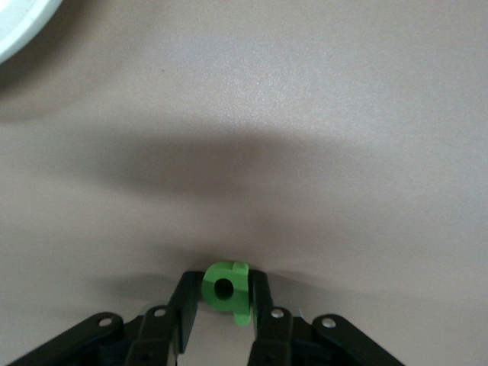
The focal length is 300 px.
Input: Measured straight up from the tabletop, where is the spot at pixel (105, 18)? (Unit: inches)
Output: 0.0 in
